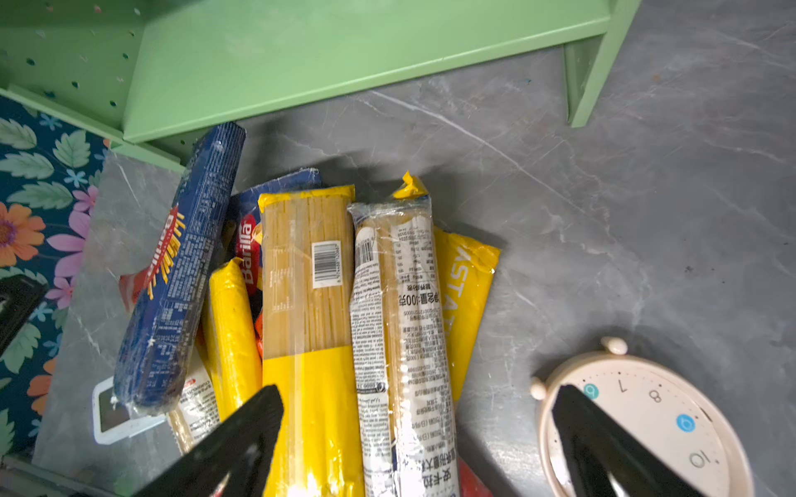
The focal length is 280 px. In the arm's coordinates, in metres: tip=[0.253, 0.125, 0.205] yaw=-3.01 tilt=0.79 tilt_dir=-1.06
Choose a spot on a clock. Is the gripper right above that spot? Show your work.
Clock: at (667, 415)
Spot straight below the gripper: (482, 345)
Offset right in the picture ≈ 0.129 m
Offset up in the picture ≈ -0.039 m
Picture right, in the arm's axes = (cos(yaw), sin(yaw)) = (cos(-3.01), sin(-3.01)) = (-0.991, -0.131)
Picture up, in the arm's axes = (-sin(yaw), cos(yaw)) = (0.131, -0.991)
Move = offset right × picture right + offset up × picture up = 0.129 × (-0.991, -0.131) + (-0.039) × (0.131, -0.991) = (-0.133, 0.022) m
New position = tip + move = (0.253, 0.125) + (-0.133, 0.022) = (0.120, 0.147) m
Distance to move = √((-0.133)² + 0.022²) = 0.135 m
Lined up (within 0.02 m)? 0.135 ≥ 0.02, so no
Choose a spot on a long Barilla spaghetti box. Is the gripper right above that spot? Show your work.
Long Barilla spaghetti box: at (161, 328)
Spot straight below the gripper: (482, 345)
Offset right in the picture ≈ -0.255 m
Offset up in the picture ≈ 0.017 m
Picture right, in the arm's axes = (cos(yaw), sin(yaw)) = (cos(-3.01), sin(-3.01)) = (-0.991, -0.131)
Picture up, in the arm's axes = (-sin(yaw), cos(yaw)) = (0.131, -0.991)
Move = offset right × picture right + offset up × picture up = -0.255 × (-0.991, -0.131) + 0.017 × (0.131, -0.991) = (0.255, 0.017) m
New position = tip + move = (0.253, 0.125) + (0.255, 0.017) = (0.508, 0.142) m
Distance to move = √(0.255² + 0.017²) = 0.256 m
Lined up (within 0.02 m)? 0.256 ≥ 0.02, so no
